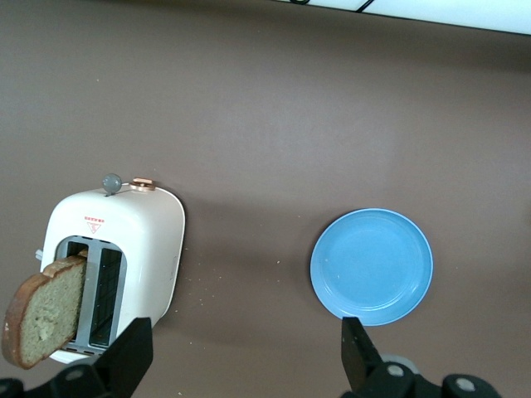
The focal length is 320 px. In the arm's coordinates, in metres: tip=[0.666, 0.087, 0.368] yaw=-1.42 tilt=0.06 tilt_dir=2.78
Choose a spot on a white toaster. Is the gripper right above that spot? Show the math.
White toaster: at (124, 249)
Where the gripper would land: (268, 208)
Offset right in the picture ≈ -0.166 m
Offset up in the picture ≈ -0.020 m
Picture right, in the arm's axes = (cos(yaw), sin(yaw)) = (cos(-1.42), sin(-1.42)) = (0.150, -0.989)
Picture up, in the arm's axes = (-sin(yaw), cos(yaw)) = (0.989, 0.150)
Move = offset right * picture right + offset up * picture up = -0.166 * (0.150, -0.989) + (-0.020) * (0.989, 0.150) = (-0.045, 0.161) m
Target = tip + move = (0.666, 0.087) + (-0.045, 0.161) = (0.621, 0.248) m
Distance to move = sqrt((-0.045)^2 + 0.161^2) = 0.167 m
Lined up (within 0.02 m)? 0.167 >= 0.02, so no
